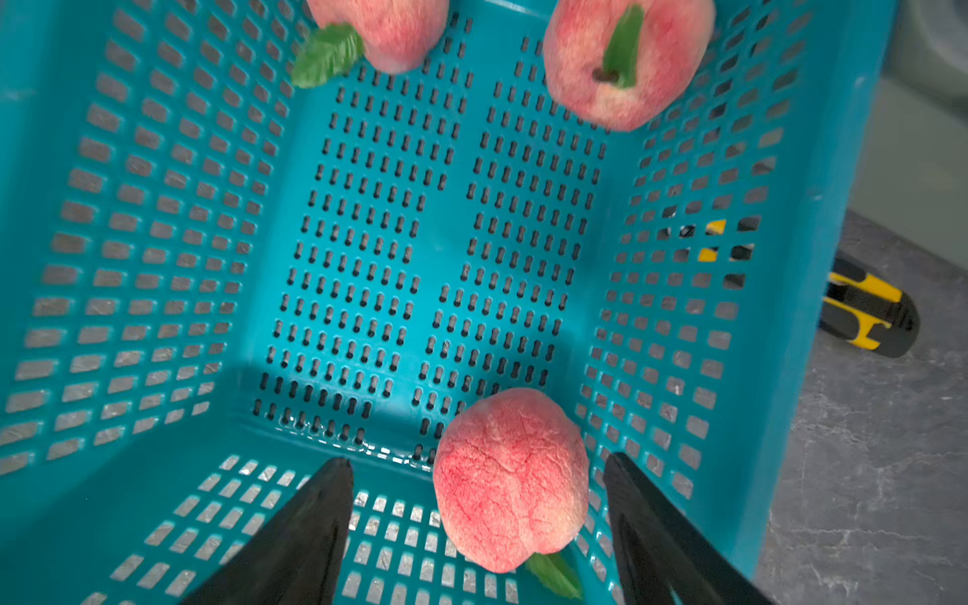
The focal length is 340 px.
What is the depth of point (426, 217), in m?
0.208
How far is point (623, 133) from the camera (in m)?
0.213
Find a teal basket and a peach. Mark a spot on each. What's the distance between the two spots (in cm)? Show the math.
Teal basket: pixel (157, 263), depth ≈ 14.8 cm
Peach: pixel (510, 482), depth ≈ 14.3 cm
Offset in the image plane ≈ 17.7 cm
Depth offset = 14.8 − 14.3 = 0.5 cm
Total distance = √(offset in the image plane² + depth offset²) = √(17.7² + 0.5²) = 17.7 cm
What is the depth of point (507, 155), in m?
0.210
